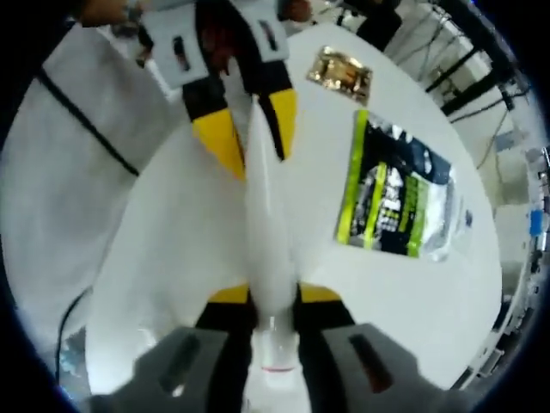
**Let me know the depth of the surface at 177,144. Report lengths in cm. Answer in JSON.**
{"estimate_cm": 12.8}

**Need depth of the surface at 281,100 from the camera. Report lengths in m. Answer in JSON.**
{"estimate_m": 0.102}

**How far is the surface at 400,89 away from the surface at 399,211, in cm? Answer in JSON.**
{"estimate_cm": 15.1}

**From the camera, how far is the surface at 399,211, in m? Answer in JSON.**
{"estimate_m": 0.129}

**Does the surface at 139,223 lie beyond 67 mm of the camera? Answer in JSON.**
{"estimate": true}

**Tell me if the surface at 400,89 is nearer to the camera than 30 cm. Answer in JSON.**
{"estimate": true}

